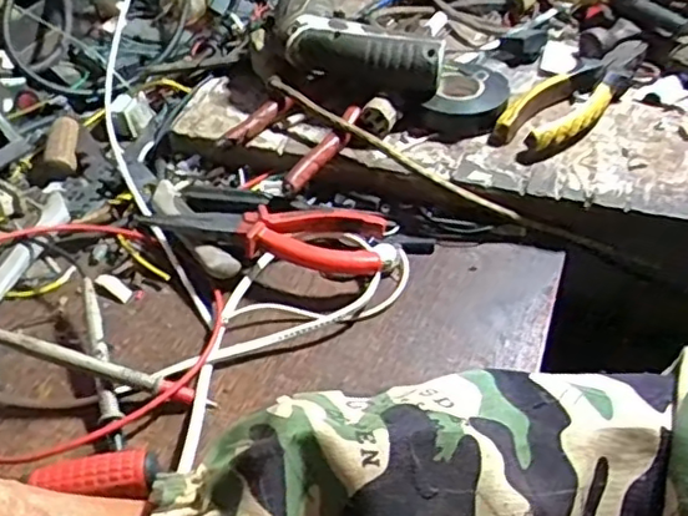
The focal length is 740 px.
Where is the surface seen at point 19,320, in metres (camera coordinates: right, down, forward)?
(-0.193, 0.038, 0.438)

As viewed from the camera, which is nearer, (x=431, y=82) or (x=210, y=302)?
(x=210, y=302)

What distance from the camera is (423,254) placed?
1.590 feet

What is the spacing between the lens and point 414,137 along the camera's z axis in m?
0.52

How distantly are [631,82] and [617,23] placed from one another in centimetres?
9.0

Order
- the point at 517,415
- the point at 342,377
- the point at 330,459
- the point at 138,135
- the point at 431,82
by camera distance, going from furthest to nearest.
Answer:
the point at 138,135 > the point at 431,82 > the point at 342,377 > the point at 517,415 > the point at 330,459

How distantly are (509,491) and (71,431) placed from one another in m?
0.23

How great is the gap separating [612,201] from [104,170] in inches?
13.56

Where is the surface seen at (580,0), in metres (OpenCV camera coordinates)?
(0.207, -0.226, 0.646)

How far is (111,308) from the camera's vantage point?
0.44m

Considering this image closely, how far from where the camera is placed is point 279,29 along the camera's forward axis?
53.3 cm

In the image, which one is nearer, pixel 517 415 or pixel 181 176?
pixel 517 415

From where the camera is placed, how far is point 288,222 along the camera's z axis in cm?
46.5

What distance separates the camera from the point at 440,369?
16.26 inches

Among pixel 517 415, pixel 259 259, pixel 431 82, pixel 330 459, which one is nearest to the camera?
pixel 330 459

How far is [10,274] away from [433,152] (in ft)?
0.93

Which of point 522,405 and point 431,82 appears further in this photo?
point 431,82

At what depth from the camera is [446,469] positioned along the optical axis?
0.28 metres

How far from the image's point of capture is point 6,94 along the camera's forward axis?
1.948 feet

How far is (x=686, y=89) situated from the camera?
22.05 inches

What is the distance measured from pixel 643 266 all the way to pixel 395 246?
16.2 centimetres

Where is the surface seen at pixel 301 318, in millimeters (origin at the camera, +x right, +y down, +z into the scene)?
(-26, 36, 440)

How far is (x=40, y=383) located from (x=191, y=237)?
122 millimetres
